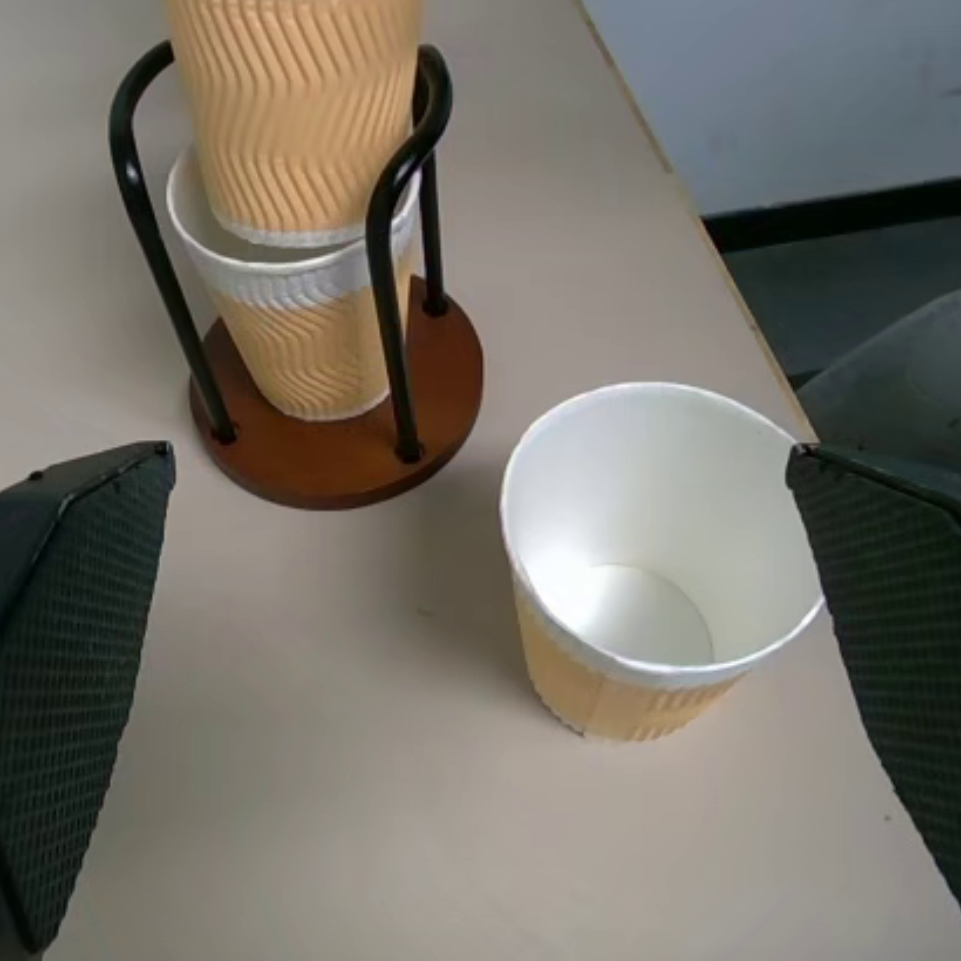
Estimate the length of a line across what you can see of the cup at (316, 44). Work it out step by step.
Real size ≈ 5.6 cm
Endpoints: (176, 55), (419, 37)
Size in pixels = √((419 − 176)² + (55 − 37)²) = 244 px
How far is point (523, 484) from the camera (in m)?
0.223
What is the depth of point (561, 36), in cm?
44.6
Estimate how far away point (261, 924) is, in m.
0.236
